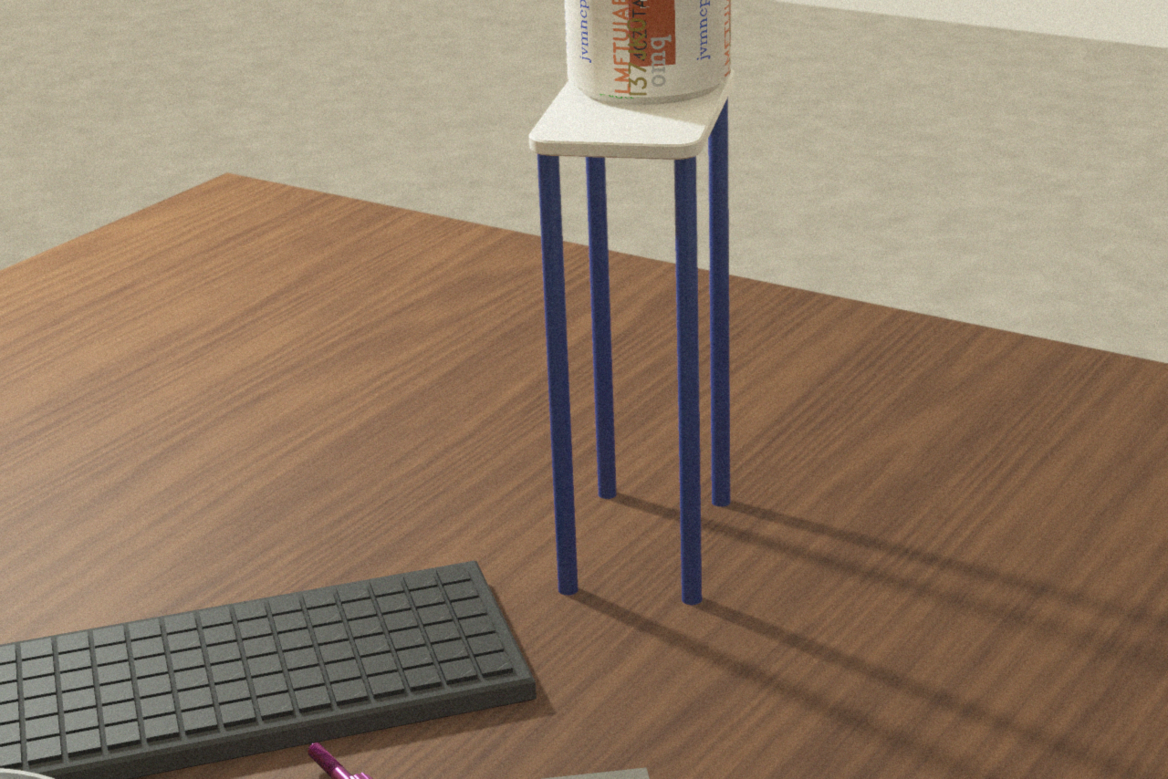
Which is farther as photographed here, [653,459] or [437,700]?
[653,459]

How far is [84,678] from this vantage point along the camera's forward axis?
1022 millimetres

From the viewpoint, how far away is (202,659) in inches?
40.67

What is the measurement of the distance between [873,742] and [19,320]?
813mm

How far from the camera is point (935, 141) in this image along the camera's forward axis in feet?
14.342

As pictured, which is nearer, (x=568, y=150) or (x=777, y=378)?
(x=568, y=150)

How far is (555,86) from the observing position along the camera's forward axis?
4865 millimetres

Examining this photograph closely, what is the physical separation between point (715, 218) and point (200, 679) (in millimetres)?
382

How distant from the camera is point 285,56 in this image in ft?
17.074

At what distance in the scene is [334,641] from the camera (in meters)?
1.046

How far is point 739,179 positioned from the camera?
13.762 ft

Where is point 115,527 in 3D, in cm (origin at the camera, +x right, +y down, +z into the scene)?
(-28.6, 8.4, 120.2)

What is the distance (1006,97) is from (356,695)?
3.910 m

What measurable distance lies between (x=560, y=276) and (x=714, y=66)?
5.42 inches

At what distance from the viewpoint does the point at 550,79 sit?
4916 mm

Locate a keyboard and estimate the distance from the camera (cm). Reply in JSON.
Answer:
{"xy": [257, 676], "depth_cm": 101.9}

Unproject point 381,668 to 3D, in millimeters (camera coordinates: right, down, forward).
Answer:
(-105, 145, 1020)

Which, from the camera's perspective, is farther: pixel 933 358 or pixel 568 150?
pixel 933 358
